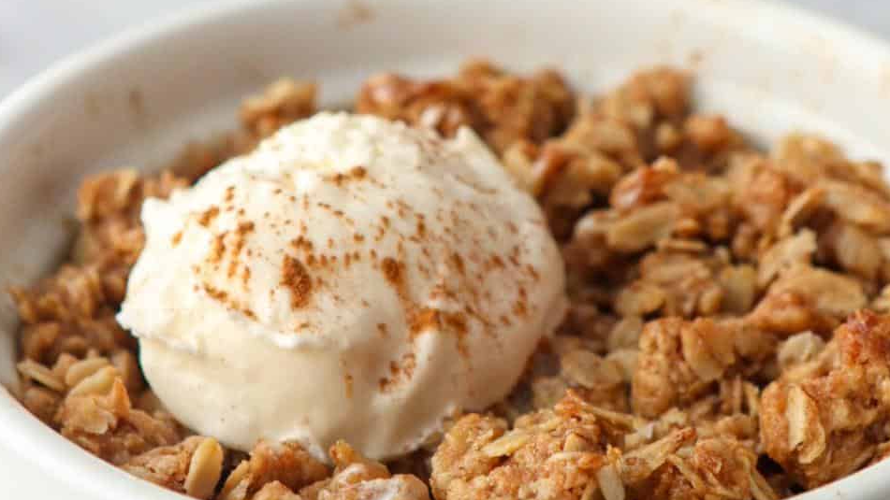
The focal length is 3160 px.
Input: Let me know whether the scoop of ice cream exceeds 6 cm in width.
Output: No
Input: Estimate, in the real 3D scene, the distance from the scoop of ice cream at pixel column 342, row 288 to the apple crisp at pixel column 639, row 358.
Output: 3.1 cm
